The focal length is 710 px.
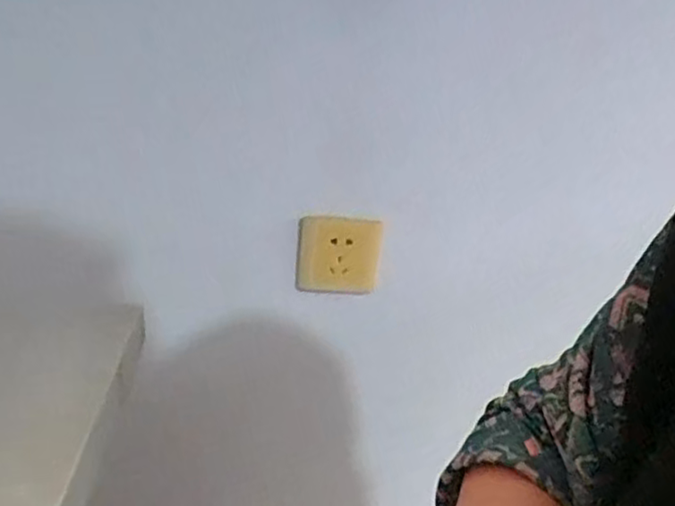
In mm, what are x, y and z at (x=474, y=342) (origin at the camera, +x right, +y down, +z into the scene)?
(181, 119, 937)

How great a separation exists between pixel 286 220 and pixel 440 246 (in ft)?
0.66

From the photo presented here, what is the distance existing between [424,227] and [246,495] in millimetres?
404

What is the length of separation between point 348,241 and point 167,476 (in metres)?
0.35

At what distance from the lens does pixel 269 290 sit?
857 millimetres

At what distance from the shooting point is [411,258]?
82.0cm

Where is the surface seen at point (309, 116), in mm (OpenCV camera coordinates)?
(-24, -115, 597)

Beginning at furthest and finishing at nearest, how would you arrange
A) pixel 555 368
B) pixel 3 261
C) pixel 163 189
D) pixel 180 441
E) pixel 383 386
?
pixel 383 386 > pixel 180 441 > pixel 3 261 > pixel 163 189 > pixel 555 368

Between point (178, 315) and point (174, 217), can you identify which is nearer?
point (174, 217)

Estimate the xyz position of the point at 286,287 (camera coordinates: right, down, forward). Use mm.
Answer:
(-62, 42, 866)

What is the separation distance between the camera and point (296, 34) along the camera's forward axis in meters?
0.47

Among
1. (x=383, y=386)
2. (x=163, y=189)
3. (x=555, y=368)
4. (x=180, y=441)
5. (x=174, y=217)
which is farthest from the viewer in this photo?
(x=383, y=386)

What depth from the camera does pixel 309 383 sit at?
2.767 feet

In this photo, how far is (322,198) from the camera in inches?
28.97

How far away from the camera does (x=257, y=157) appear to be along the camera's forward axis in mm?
598

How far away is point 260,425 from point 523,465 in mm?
538

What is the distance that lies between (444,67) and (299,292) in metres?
0.28

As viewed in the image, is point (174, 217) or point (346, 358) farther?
point (346, 358)

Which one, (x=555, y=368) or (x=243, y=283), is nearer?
(x=555, y=368)

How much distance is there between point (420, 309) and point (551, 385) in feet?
1.64

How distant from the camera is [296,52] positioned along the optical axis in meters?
0.49

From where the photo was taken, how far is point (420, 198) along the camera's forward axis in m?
0.79

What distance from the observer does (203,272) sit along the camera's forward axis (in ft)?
2.53
